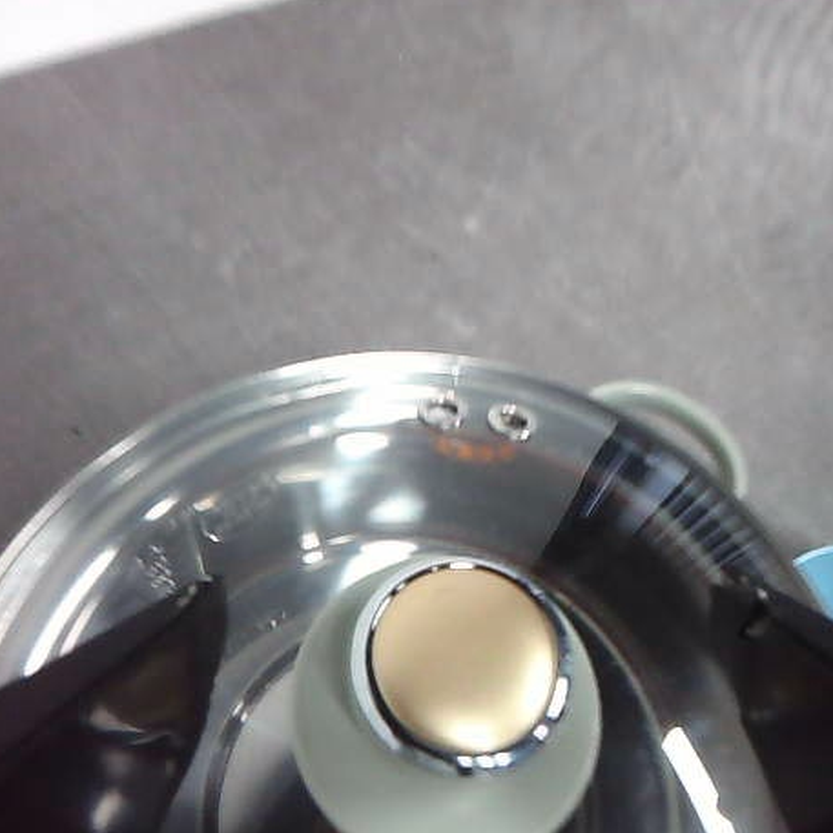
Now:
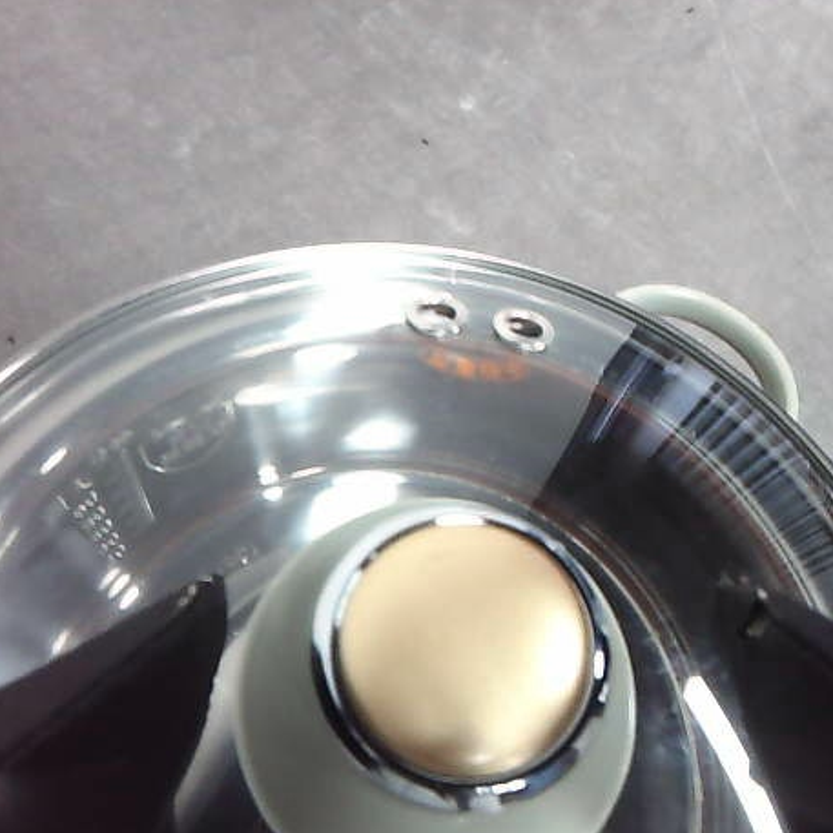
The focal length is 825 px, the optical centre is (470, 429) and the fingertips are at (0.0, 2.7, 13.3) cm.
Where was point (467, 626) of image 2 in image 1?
[465, 642]
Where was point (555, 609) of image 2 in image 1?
[532, 633]
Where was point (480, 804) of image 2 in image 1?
[474, 771]
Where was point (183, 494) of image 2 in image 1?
[231, 559]
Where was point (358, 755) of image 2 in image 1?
[384, 734]
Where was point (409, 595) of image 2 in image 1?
[424, 617]
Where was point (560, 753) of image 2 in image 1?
[534, 736]
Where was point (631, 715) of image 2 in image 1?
[594, 721]
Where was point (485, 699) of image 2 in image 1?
[478, 695]
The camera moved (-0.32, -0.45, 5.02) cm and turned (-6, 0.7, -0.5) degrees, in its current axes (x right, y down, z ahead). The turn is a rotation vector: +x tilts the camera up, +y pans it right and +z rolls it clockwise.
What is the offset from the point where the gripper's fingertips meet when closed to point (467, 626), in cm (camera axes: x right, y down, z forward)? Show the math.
Match in image 1: (465, 642)
Lens distortion: small
Without the rotation = (465, 642) rotated by (6, -0.7, 0.5) degrees = (454, 552)
Parallax in y = 552 - 626 = -74 px
Pixels from centre = 552 - 429 = 123 px
Depth = (focal length · move down - pixels from centre · move ahead) / parallax = (825 · (-0.45) - 123 · 5.02) / (-74) = (-371.25 - 617.46) / (-74) = -988.71 / (-74) = 13.4 cm
Right of the camera = (x - centre x) · depth / focal length = (467 - 470) · 13.4 / 825 = 0.0 cm
Down from the camera = (y - centre y) · depth / focal length = (626 - 429) · 13.4 / 825 = 3.2 cm
Offset = (right, down, depth) - fingertips = (0.0, 3.2, 13.4) - (0.0, 2.7, 13.3) = (0.0, 0.5, 0.1) cm
Would the fingertips close on that exact spot? yes
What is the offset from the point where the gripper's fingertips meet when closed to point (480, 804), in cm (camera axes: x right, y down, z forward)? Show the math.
Match in image 1: (474, 771)
Lens distortion: small
Without the rotation = (474, 771) rotated by (6, -0.7, 0.5) degrees = (461, 674)
Parallax in y = 674 - 804 = -130 px
Pixels from centre = 674 - 429 = 245 px
Depth = (focal length · move down - pixels from centre · move ahead) / parallax = (825 · (-0.45) - 245 · 5.02) / (-130) = (-371.25 - 1229.9) / (-130) = -1601.15 / (-130) = 12.3 cm
Right of the camera = (x - centre x) · depth / focal length = (480 - 470) · 12.3 / 825 = 0.1 cm
Down from the camera = (y - centre y) · depth / focal length = (804 - 429) · 12.3 / 825 = 5.6 cm
Offset = (right, down, depth) - fingertips = (0.1, 5.6, 12.3) - (0.0, 2.7, 13.3) = (0.1, 2.9, -1.0) cm
Would the fingertips close on that exact spot? no
